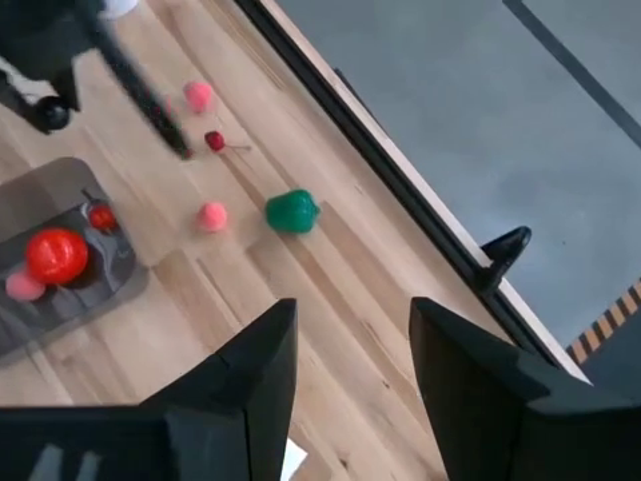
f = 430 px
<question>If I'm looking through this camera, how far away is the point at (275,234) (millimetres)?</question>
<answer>495 millimetres.</answer>
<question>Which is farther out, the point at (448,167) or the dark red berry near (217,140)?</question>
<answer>The point at (448,167).</answer>
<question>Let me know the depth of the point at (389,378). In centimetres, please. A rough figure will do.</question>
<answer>47 centimetres.</answer>
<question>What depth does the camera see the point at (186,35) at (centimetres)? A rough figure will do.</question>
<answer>55 centimetres.</answer>
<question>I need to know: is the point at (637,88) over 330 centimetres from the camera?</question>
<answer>No.</answer>
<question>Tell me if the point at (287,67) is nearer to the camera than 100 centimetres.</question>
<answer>Yes.</answer>
